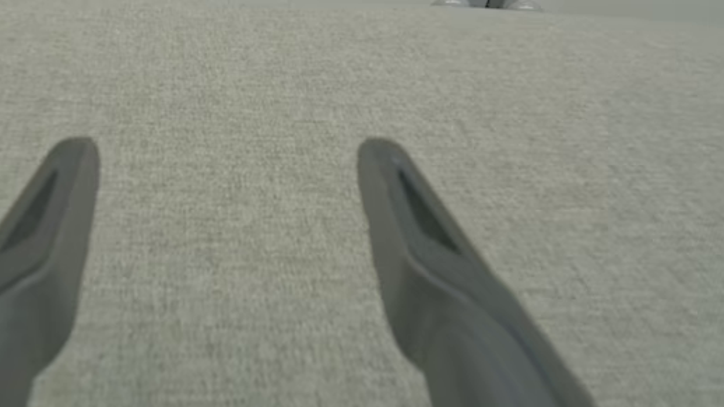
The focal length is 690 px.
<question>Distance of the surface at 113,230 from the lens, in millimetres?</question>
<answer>Around 158 millimetres</answer>
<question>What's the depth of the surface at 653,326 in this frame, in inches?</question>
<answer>Around 6.6 inches</answer>
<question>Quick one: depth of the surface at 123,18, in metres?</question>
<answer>Around 0.245 metres</answer>
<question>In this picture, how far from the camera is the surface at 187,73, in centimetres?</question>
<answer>Around 22.0 centimetres</answer>
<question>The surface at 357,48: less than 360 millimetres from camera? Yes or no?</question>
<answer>Yes</answer>
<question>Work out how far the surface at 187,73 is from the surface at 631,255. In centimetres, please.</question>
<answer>Around 13.9 centimetres</answer>
